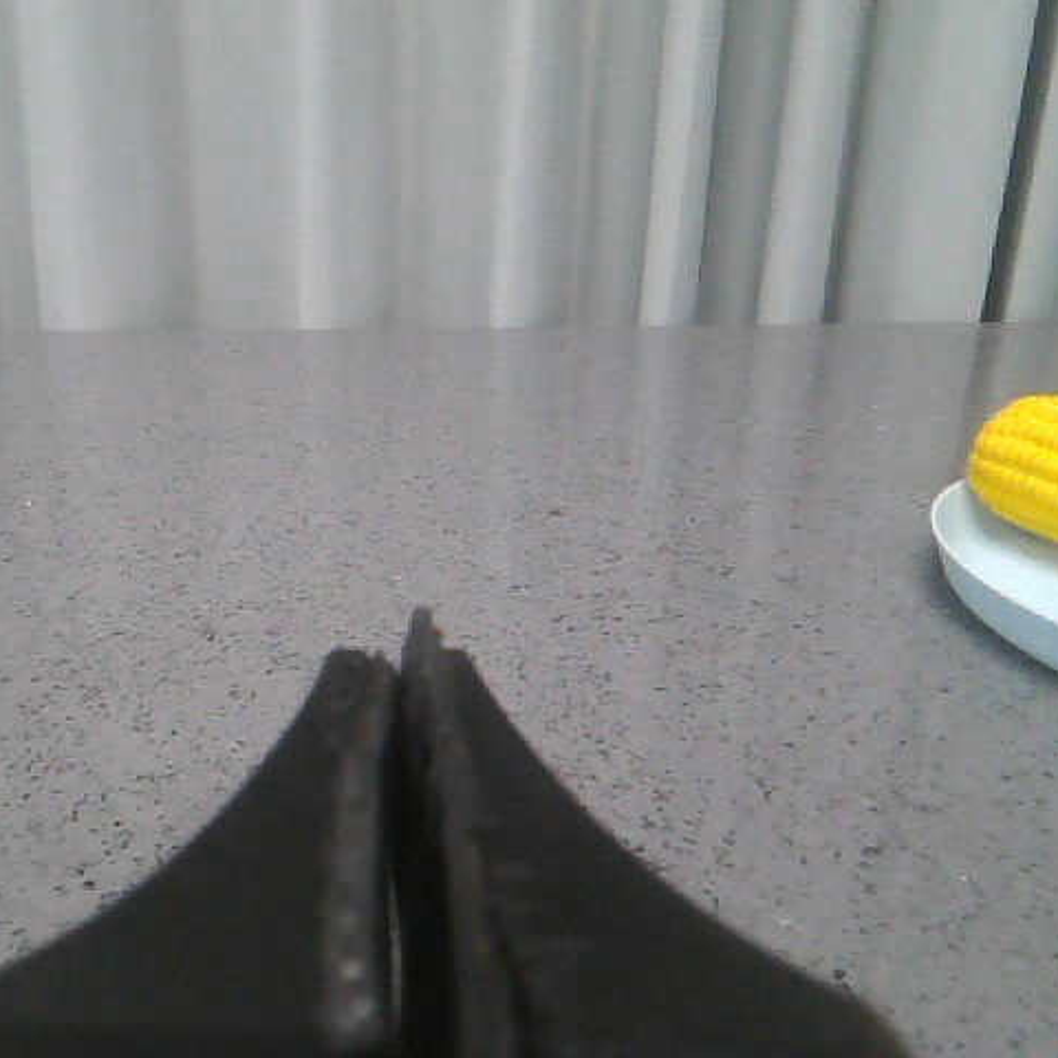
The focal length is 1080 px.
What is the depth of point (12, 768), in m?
0.272
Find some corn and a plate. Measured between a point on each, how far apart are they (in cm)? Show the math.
Corn: at (1041, 452), depth ≈ 36.9 cm
Plate: at (1054, 578), depth ≈ 36.9 cm
Gap in the image plane ≈ 4.3 cm
Depth gap = 36.9 - 36.9 = 0.0 cm
Distance = sqrt(gap in the image plane^2 + depth gap^2) = sqrt(4.3^2 + 0.0^2) = 4.3 cm
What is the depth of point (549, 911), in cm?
7.0
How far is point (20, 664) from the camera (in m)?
0.319
